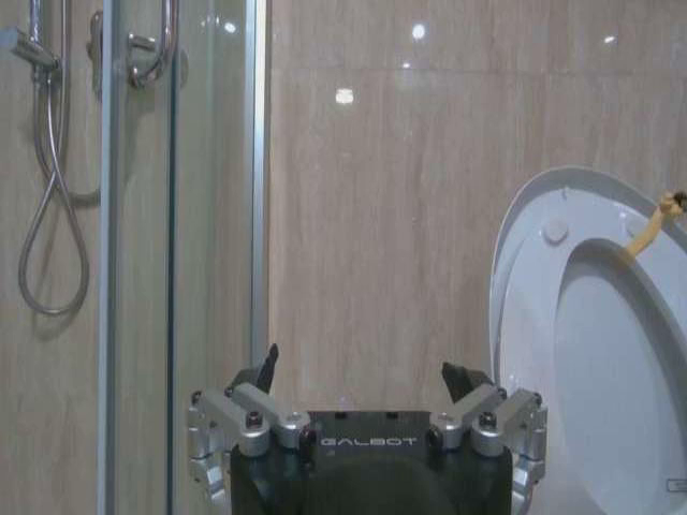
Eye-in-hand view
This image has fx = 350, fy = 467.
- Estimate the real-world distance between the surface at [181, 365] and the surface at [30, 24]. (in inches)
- Estimated: 29.2 inches.
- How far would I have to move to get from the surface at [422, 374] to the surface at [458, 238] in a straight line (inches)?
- I get 9.6 inches.
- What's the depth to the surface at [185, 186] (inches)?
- That's 16.9 inches.
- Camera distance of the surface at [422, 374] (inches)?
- That's 29.6 inches.
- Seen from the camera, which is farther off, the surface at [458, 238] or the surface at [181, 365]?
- The surface at [458, 238], I'd say.
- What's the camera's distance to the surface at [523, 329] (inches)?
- I'd estimate 19.4 inches.
